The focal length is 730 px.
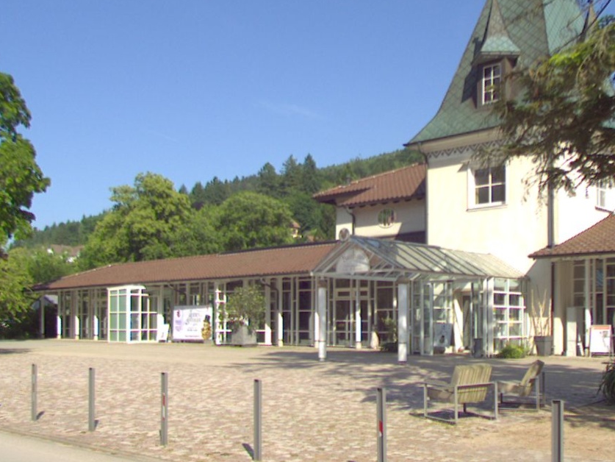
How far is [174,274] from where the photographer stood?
41.0 metres

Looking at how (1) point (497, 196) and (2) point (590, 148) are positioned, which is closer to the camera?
(2) point (590, 148)

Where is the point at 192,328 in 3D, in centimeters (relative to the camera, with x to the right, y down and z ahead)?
(-604, 497, 3823)

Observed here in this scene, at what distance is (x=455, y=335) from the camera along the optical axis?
90.2ft

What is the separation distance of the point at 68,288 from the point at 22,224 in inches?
230

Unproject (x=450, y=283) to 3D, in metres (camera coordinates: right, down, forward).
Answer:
(4.91, 1.76, 24.91)

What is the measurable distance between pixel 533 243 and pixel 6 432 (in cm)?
1955

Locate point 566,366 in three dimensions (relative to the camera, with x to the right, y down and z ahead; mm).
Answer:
(7031, 3567, 19515)

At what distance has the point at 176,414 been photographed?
465 inches

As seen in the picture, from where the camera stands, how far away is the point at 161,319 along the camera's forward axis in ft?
134

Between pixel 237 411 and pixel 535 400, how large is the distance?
16.3 feet

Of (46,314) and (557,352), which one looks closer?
(557,352)

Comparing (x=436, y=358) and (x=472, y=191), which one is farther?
(x=472, y=191)

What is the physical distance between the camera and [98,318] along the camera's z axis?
155ft

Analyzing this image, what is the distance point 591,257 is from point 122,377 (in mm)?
15351

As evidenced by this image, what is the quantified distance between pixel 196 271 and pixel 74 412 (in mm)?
27428

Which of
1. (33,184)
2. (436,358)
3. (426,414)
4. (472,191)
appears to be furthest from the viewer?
(33,184)

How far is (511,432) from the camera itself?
9336mm

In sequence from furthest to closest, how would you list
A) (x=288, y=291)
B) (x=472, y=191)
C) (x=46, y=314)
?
1. (x=46, y=314)
2. (x=288, y=291)
3. (x=472, y=191)

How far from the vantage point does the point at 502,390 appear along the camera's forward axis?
11.0 meters

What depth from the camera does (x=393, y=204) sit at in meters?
35.5

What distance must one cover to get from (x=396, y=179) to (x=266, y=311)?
34.7ft

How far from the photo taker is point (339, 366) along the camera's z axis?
20.2 m
